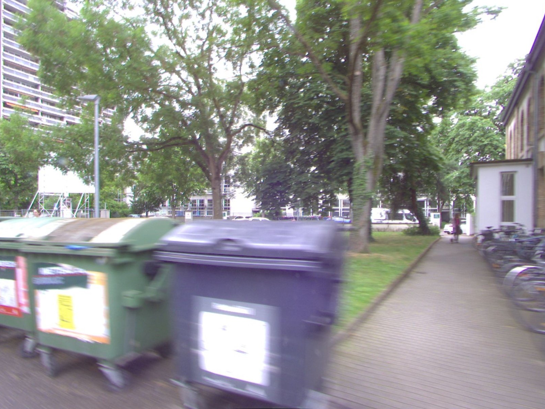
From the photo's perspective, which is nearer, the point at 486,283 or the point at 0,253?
the point at 0,253

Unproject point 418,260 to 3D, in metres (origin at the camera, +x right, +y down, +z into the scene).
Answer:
(4.80, 1.77, 10.97)

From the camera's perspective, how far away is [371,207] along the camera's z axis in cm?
1083

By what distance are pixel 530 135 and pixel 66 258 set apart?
19719 mm

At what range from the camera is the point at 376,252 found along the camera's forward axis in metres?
11.9

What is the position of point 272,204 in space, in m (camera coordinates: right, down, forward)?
(0.02, 0.01, 21.46)

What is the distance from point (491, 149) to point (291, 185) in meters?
18.8

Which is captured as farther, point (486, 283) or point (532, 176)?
point (532, 176)

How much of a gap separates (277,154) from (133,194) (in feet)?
165

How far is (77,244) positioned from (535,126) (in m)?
16.9

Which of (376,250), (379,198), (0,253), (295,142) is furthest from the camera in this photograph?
(379,198)

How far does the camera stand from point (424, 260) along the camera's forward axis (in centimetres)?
1182

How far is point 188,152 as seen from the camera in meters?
17.0

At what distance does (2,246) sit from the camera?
11.6 feet

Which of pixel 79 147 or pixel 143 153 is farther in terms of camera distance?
pixel 143 153

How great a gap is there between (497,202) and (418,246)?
3736mm

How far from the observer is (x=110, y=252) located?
103 inches

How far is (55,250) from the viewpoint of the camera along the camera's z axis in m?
2.89

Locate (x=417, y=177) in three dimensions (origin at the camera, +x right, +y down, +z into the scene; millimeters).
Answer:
(8780, -1572, 20348)

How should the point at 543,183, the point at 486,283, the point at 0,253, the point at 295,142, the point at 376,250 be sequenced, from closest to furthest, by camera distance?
1. the point at 0,253
2. the point at 486,283
3. the point at 376,250
4. the point at 543,183
5. the point at 295,142

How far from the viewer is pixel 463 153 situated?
30934mm

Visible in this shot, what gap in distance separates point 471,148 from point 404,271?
33.7m

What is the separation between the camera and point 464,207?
53.4m
